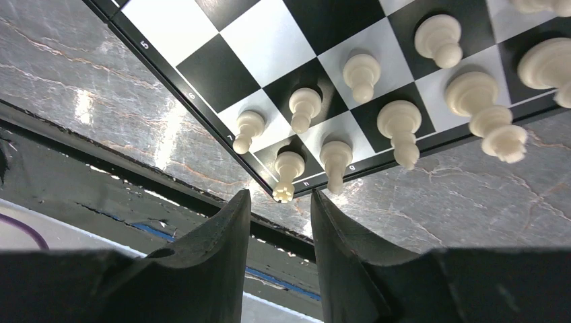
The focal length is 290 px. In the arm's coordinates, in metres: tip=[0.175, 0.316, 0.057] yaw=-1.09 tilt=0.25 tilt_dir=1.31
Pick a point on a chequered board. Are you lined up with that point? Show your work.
Chequered board: at (236, 50)
Going straight down, the gripper lands at: (285, 176)
Offset right in the picture ~ -0.025 m
Offset up in the picture ~ 0.063 m
Picture right, in the arm's axes = (cos(yaw), sin(yaw)) = (cos(-1.09), sin(-1.09)) = (0.462, -0.887)
Picture up, in the arm's axes = (-sin(yaw), cos(yaw)) = (0.887, 0.462)
Move = offset right * picture right + offset up * picture up = -0.025 * (0.462, -0.887) + 0.063 * (0.887, 0.462) = (0.044, 0.051) m
New position = tip + move = (0.175, 0.316) + (0.044, 0.051) = (0.219, 0.367) m
Length of the move = sqrt(0.044**2 + 0.051**2) = 0.067 m
Lined up (within 0.02 m)? 0.067 >= 0.02, so no
